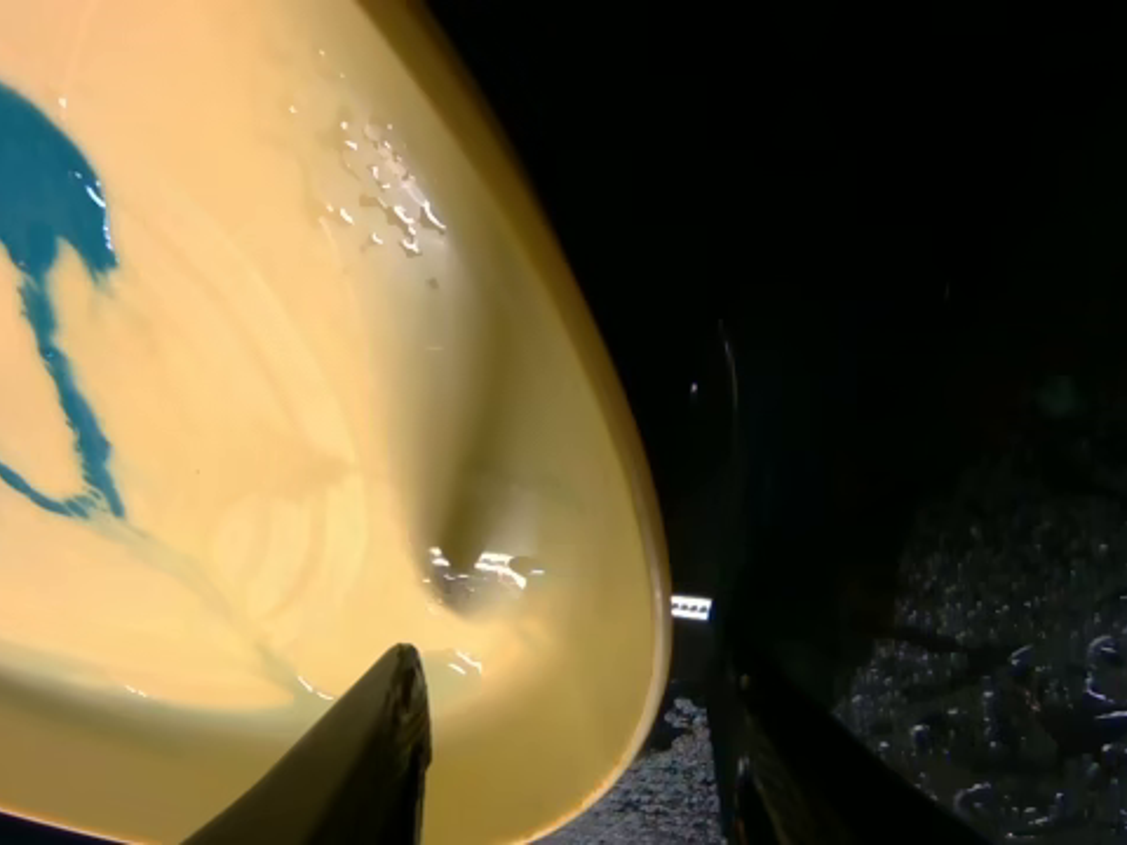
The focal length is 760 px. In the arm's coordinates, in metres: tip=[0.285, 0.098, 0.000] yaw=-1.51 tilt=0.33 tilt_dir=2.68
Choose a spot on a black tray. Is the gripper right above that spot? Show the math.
Black tray: at (1031, 463)
Going straight down, the gripper lands at: (558, 646)
Error right in the image ≈ 0.045 m
Error up in the image ≈ 0.036 m
Image right, in the arm's axes = (cos(yaw), sin(yaw)) = (cos(-1.51), sin(-1.51)) = (0.061, -0.998)
Image up, in the arm's axes = (-sin(yaw), cos(yaw)) = (0.998, 0.061)
Move = error right * image right + error up * image up = 0.045 * (0.061, -0.998) + 0.036 * (0.998, 0.061) = (0.039, -0.043) m
Goal = tip + move = (0.285, 0.098) + (0.039, -0.043) = (0.324, 0.055) m
Length of the move = sqrt(0.039^2 + (-0.043)^2) = 0.058 m
Lined up (within 0.02 m)? 0.058 >= 0.02, so no
